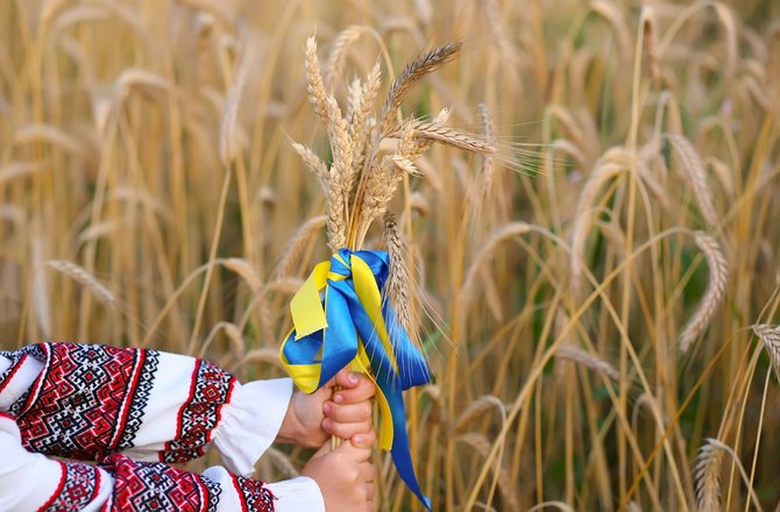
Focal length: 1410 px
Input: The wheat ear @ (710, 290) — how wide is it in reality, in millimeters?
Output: I'd put it at 15 millimeters.
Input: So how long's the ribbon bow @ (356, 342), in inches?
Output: Approximately 7.5 inches.
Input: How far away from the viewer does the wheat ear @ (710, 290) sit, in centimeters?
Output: It's about 112.9 centimeters away.
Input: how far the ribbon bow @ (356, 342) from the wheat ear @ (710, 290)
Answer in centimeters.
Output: ~31.4 centimeters
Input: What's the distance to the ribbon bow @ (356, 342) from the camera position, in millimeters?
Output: The depth is 989 millimeters.
